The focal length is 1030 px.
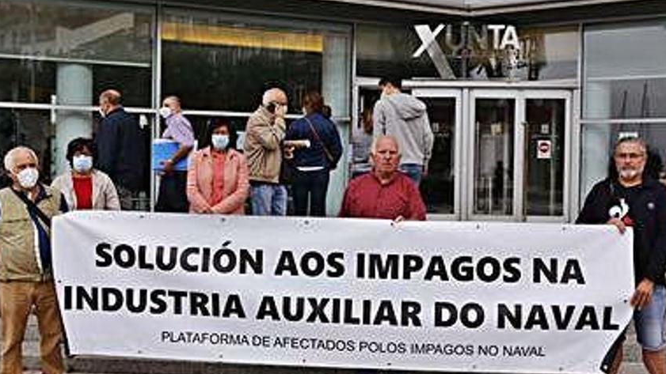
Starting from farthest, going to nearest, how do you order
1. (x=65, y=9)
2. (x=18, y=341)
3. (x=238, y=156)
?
(x=65, y=9) → (x=238, y=156) → (x=18, y=341)

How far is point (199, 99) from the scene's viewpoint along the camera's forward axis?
16.0 m

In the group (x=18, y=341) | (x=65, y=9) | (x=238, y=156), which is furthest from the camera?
(x=65, y=9)

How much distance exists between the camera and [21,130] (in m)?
14.9

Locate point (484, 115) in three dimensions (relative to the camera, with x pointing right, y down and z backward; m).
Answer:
(2.57, -1.21, -17.53)

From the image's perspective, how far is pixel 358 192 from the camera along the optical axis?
746 centimetres

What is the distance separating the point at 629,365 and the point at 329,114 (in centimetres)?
496

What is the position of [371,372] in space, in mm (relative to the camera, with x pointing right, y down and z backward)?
(284, 1354, -7534)

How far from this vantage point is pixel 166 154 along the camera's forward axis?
415 inches

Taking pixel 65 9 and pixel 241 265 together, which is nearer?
pixel 241 265

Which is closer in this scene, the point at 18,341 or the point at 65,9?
the point at 18,341

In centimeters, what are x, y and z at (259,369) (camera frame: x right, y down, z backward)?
(-58, 143, -808)

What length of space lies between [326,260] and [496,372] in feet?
4.67

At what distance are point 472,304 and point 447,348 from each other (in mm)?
353

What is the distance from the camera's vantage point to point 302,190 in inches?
430

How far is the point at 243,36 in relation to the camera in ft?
53.4

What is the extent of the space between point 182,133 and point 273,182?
1.28m

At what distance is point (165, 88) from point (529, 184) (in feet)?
20.7

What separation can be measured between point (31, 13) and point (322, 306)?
951 centimetres

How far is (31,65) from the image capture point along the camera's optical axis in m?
15.0

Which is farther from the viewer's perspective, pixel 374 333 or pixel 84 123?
pixel 84 123

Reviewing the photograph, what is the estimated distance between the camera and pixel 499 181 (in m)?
17.5

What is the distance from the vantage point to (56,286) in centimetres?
724
